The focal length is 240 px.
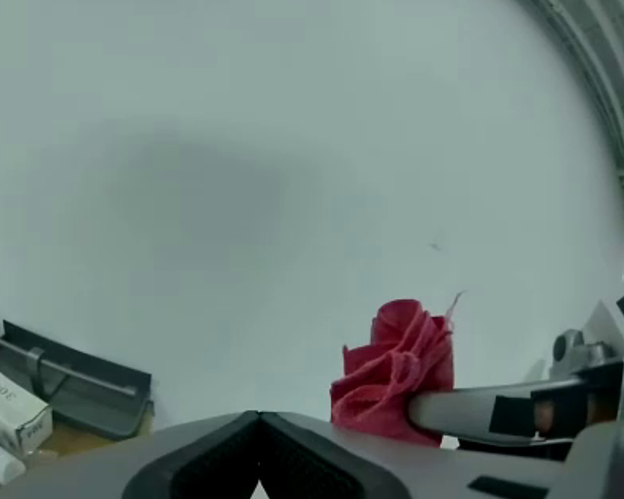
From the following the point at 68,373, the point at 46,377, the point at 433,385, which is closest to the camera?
the point at 433,385

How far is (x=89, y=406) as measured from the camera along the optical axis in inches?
7.24

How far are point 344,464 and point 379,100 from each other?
18.79 inches

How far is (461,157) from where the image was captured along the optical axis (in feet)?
1.502

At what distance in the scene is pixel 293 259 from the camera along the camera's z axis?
34.3 cm

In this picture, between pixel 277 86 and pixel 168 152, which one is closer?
pixel 168 152

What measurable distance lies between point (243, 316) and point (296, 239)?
0.437 ft

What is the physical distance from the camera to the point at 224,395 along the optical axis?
1.002 ft

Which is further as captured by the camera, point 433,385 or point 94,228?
point 94,228

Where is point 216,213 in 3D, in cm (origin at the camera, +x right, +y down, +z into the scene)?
(-12.6, -5.2, 30.7)

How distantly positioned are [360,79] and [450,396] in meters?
0.454

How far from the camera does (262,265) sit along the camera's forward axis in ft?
1.075

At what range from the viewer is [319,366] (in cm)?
35.7

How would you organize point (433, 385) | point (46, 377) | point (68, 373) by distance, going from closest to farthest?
point (433, 385) < point (46, 377) < point (68, 373)

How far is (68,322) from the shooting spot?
22.6 cm

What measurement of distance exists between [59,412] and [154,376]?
14.6 centimetres

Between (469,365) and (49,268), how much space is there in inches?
32.46

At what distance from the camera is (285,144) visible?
1.117 feet

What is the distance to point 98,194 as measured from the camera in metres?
0.251

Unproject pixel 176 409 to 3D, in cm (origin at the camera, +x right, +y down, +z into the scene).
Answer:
(-20.4, 24.9, 28.0)

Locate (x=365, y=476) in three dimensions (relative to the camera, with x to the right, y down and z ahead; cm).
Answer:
(1.8, 6.1, 4.9)

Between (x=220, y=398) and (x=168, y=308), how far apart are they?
0.166m
